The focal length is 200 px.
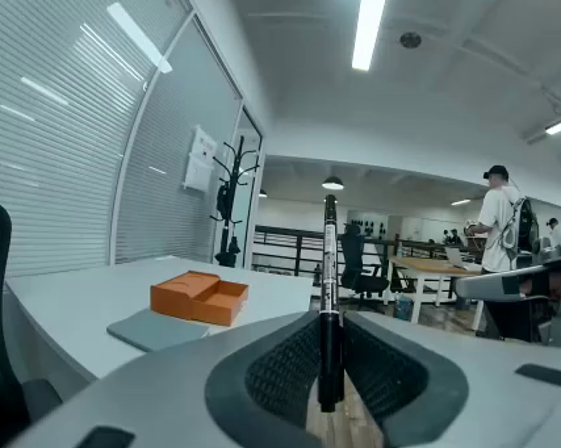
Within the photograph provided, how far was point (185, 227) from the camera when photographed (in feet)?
5.187

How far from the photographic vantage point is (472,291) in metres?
0.153

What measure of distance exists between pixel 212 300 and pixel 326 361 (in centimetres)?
72.8

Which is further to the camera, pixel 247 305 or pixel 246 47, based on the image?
pixel 246 47

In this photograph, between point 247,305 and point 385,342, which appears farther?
point 247,305

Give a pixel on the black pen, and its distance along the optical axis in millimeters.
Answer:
(330, 301), 113 millimeters

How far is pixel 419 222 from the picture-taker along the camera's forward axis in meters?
4.012

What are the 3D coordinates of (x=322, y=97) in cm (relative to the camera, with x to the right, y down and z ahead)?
(61.0, -209.5, 290.1)

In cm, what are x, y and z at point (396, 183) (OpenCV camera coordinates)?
(276.7, -100.3, 421.7)

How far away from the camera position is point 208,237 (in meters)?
1.912

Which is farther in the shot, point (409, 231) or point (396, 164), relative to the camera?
point (409, 231)

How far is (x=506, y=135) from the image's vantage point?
198.9 centimetres

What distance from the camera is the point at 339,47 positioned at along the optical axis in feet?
6.902

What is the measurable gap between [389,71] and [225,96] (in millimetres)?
2495

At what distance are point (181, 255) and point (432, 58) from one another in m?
3.809

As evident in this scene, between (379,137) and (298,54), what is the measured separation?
1.766 m

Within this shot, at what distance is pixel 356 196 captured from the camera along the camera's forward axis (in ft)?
14.690

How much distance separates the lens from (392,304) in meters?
2.571
